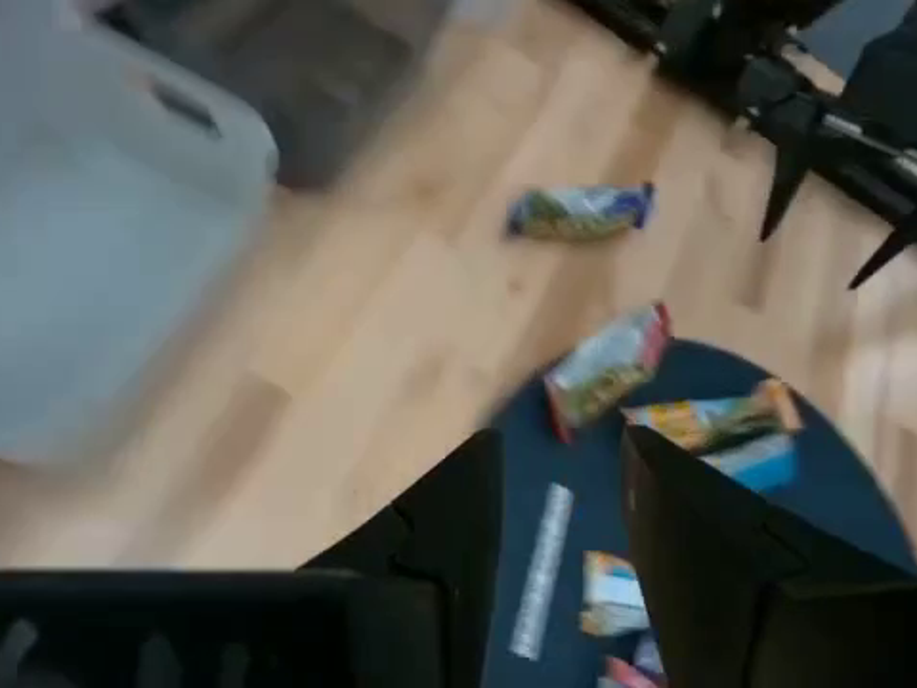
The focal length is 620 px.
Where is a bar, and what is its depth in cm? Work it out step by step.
Location: (606, 369)
Edge pixels: (587, 336), (627, 392)
Apparent span = √((627 − 587)² + (392 − 336)²) = 69 px
True span ≈ 4.7 cm
Distance = focal length × true span ÷ apparent span = 620 × 4.7 ÷ 69 = 42.2 cm
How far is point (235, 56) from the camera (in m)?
0.426
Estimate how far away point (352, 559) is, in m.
0.062
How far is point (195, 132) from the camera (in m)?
0.338
